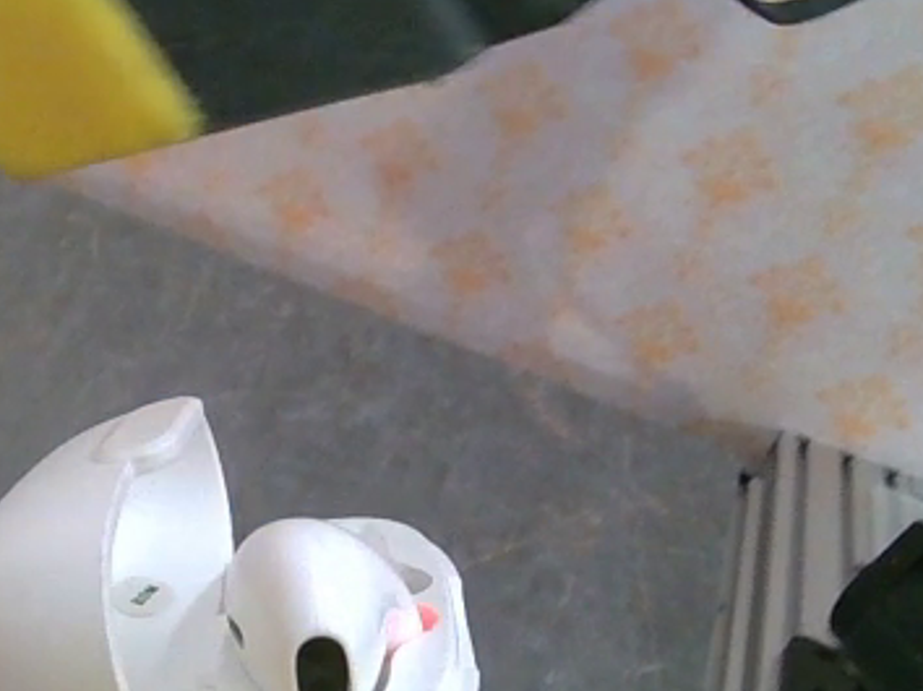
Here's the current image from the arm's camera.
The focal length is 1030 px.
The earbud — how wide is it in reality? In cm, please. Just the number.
1.3
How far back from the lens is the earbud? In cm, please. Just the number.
6.8
